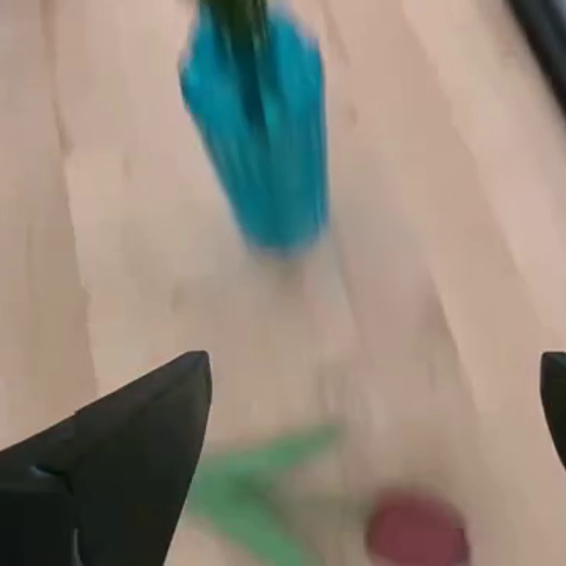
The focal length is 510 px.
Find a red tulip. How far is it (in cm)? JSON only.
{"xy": [415, 529], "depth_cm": 22.0}
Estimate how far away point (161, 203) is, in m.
0.29
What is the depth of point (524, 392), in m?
0.26
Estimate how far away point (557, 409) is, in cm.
9.7
